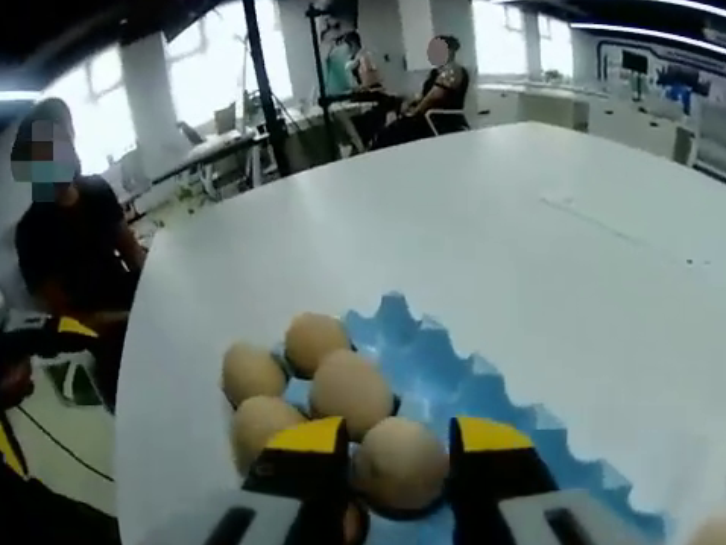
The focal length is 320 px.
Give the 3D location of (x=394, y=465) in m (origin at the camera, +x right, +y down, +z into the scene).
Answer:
(0.010, 0.072, 0.104)

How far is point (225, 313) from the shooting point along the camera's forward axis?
0.321 m

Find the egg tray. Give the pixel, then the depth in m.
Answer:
[494,390], 0.153 m

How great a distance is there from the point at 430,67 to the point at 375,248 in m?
4.359

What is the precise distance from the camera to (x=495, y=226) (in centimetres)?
36.5

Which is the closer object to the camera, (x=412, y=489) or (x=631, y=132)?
(x=412, y=489)

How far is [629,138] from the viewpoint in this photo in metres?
1.617

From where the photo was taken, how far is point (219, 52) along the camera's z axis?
3133 millimetres

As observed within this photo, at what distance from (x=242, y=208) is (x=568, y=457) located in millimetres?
611

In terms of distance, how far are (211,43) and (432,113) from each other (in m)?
3.337

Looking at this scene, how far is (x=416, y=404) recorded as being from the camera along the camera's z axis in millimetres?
157

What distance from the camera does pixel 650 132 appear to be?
1.423 metres

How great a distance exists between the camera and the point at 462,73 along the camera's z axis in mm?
1874

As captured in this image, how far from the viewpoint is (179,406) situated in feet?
0.742

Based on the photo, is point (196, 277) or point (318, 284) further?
point (196, 277)

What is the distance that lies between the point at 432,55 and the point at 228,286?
241.5 centimetres

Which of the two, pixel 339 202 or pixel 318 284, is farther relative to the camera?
pixel 339 202

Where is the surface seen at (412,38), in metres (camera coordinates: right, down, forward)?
(0.593, -3.301, 3.584)
